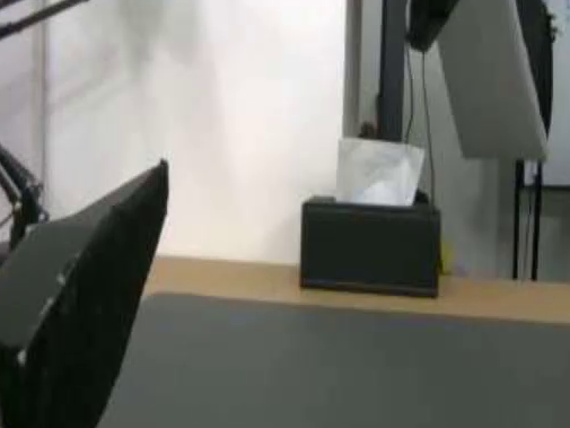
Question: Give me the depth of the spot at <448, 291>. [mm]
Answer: approximately 793 millimeters

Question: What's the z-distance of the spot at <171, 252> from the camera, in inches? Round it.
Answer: approximately 39 inches

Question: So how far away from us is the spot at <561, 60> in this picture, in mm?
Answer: approximately 2582 millimeters

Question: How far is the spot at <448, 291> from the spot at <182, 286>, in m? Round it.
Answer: approximately 0.38 meters

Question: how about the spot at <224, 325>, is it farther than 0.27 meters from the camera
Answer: yes

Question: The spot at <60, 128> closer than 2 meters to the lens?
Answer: yes

